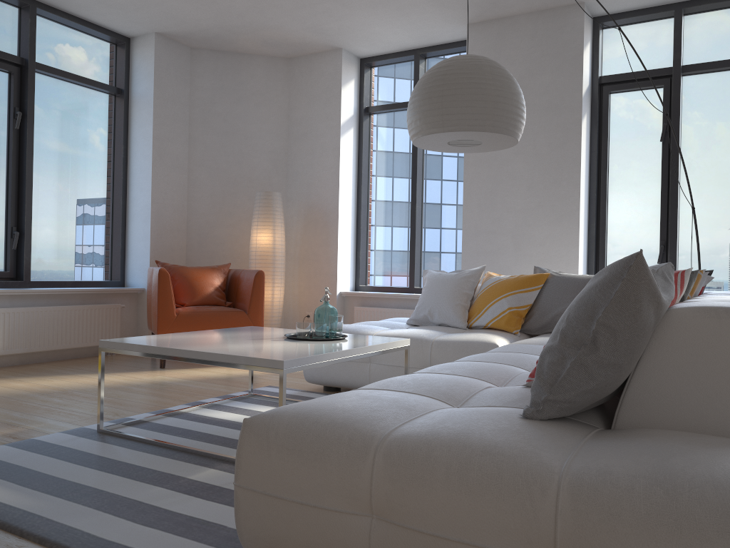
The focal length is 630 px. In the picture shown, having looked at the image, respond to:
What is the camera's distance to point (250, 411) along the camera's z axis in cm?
348

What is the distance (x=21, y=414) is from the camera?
3.33 metres

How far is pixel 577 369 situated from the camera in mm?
1537

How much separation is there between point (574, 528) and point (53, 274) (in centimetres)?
542

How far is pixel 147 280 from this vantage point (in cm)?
548

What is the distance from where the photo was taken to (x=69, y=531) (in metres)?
1.85

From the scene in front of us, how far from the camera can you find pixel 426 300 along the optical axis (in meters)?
4.44

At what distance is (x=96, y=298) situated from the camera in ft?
18.4

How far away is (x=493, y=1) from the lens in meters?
5.09

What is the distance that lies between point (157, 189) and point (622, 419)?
17.1 feet

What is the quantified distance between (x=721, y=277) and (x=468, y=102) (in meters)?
3.19

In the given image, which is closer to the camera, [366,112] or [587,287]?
[587,287]

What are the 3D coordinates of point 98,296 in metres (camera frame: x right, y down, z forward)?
(-2.37, 0.20, 5.63)

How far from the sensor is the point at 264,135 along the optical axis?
650cm

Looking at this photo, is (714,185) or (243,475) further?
(714,185)

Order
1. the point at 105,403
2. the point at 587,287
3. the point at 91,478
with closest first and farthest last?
the point at 587,287 → the point at 91,478 → the point at 105,403

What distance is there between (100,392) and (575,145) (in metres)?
3.96

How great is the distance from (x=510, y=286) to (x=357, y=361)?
1119 millimetres

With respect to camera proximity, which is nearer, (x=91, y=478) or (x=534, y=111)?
(x=91, y=478)

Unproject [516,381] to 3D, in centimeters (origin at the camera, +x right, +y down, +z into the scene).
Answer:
(54, 38, 226)

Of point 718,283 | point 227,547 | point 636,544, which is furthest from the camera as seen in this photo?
point 718,283

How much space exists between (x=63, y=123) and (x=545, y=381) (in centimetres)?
539

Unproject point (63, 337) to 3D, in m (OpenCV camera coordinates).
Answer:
(-2.49, 0.53, 5.22)
